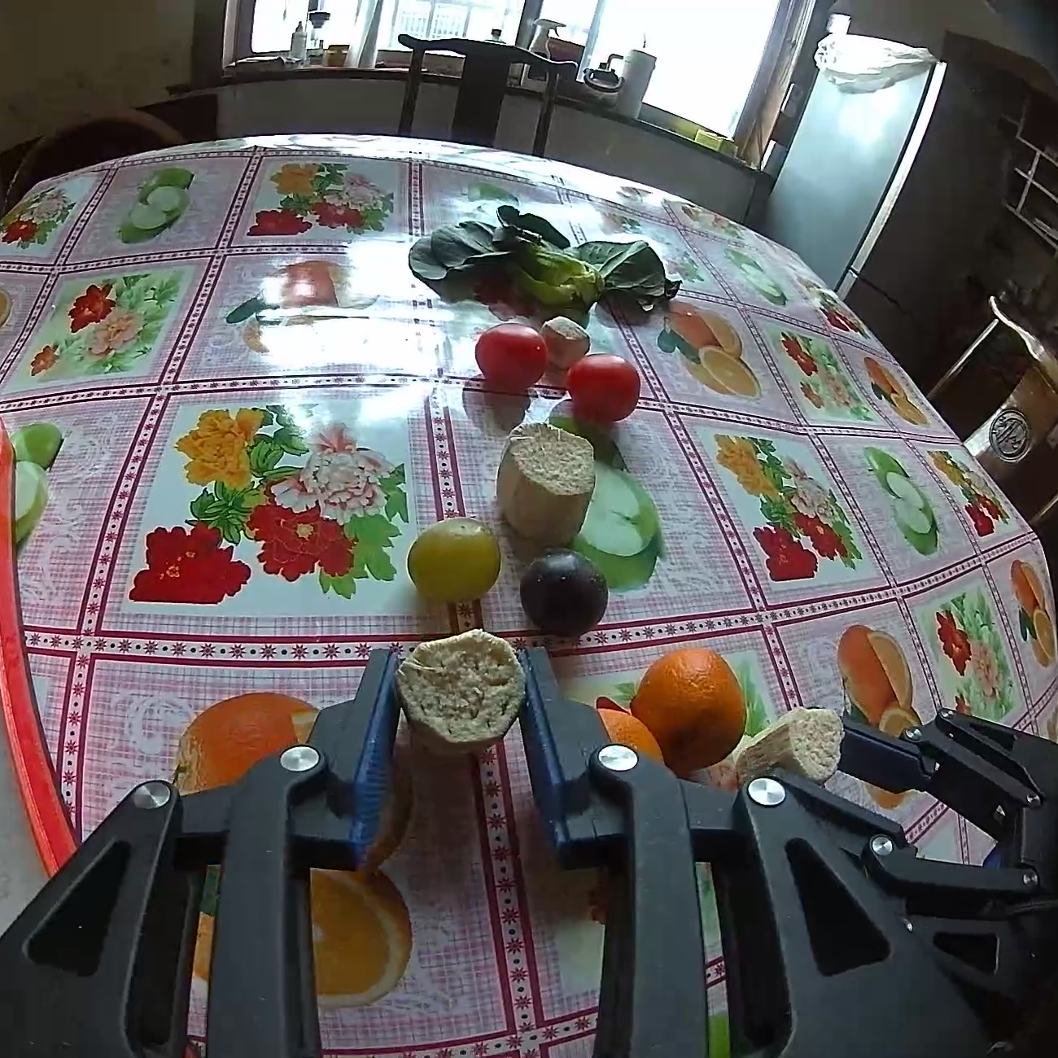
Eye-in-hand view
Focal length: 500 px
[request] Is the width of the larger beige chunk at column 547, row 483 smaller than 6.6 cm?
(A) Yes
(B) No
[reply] A
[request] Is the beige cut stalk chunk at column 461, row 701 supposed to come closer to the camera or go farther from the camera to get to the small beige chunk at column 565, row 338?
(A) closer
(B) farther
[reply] B
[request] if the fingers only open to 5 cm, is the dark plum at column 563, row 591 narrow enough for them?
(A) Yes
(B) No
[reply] A
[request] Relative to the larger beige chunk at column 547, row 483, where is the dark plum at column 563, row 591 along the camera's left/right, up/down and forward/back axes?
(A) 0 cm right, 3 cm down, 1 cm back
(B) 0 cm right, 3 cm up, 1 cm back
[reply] A
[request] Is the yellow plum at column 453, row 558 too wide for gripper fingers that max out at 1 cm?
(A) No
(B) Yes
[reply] B
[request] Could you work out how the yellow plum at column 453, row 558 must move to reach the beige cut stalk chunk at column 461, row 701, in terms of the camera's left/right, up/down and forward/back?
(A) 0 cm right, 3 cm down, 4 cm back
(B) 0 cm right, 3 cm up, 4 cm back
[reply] A
